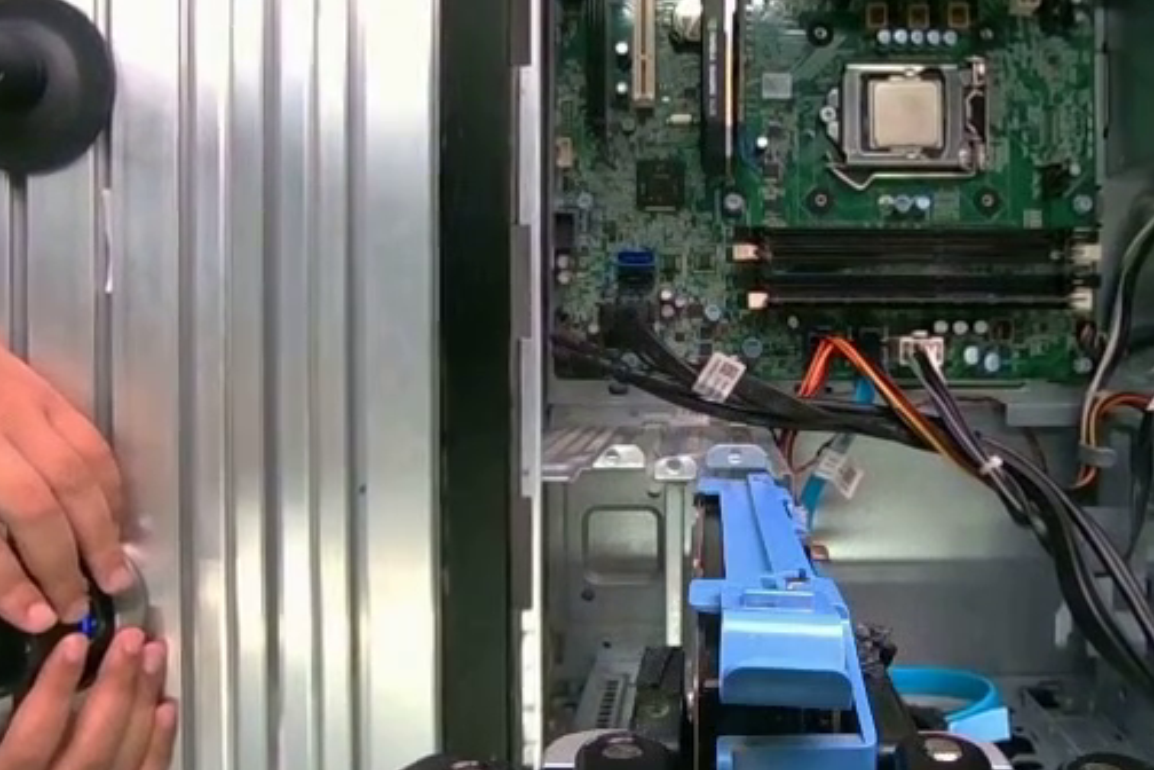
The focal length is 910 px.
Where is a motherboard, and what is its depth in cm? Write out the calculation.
Pixel: (825, 101)
Opposite edges: (555, 91), (1095, 91)
Size in pixels = 1095 - 555 = 540 px
Real size ~ 24.3 cm
Distance = focal length * real size / size in pixels = 910 * 24.3 / 540 = 41.0 cm
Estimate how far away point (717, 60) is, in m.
0.334
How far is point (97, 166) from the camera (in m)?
0.423
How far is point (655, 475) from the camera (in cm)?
26.3
